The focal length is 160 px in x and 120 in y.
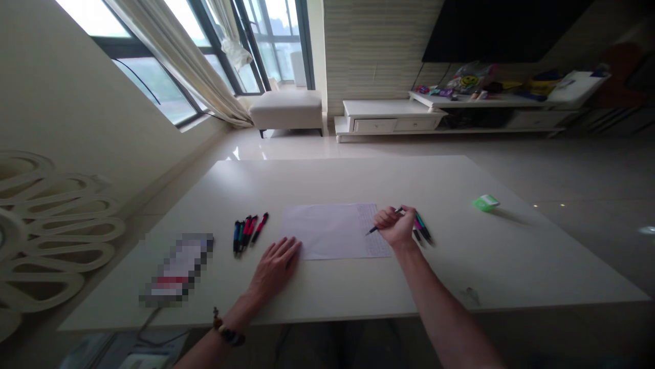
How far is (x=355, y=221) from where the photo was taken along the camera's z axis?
1.615 ft

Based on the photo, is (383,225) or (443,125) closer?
(383,225)

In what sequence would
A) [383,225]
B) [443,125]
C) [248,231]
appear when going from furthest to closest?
1. [443,125]
2. [248,231]
3. [383,225]

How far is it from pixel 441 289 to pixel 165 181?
1.792 m

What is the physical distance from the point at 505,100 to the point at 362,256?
7.548 feet

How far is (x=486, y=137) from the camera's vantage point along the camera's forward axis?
1597 millimetres

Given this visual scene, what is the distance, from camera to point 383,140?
1.719 m

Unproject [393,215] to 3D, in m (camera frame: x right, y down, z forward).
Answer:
(0.136, 0.104, 0.378)

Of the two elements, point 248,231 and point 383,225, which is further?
point 248,231

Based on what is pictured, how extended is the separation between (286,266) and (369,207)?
1.028ft

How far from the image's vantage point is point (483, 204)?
0.515 metres

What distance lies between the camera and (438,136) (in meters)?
1.676

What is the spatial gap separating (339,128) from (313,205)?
1361mm

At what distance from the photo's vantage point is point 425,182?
6.040 ft

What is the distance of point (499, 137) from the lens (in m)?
1.586

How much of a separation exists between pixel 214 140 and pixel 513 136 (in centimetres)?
292.8

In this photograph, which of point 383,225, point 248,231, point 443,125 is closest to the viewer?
point 383,225

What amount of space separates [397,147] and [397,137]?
0.138 metres

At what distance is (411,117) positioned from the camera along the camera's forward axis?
4.828 ft

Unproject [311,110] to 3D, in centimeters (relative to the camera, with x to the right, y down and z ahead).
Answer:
(-22.0, -85.1, 146.3)

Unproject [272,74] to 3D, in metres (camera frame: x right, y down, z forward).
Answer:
(-1.348, -3.054, 3.471)

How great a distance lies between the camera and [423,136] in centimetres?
168.6
